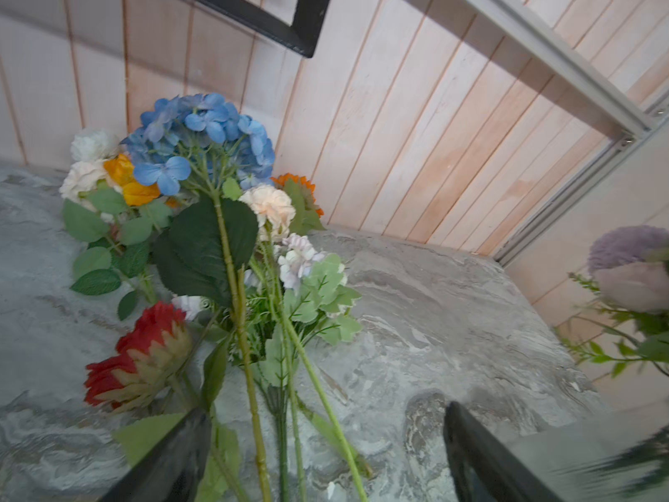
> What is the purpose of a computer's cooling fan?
A cooling fan moves air through the computer to carry heat away from its components.
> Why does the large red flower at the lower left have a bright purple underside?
The underside of the red flower is not purple; it is a pale yellowish colour.
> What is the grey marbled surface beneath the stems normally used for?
Placing items on
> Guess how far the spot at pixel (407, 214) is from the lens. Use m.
0.640 m
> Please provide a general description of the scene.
An assortment of flowers with long green stems lies on a grey marbled surface in front of a wall of pale, wood-look panels. Dark gripper fingers are partly visible at the bottom edge. More flowers appear at the right side of the view.
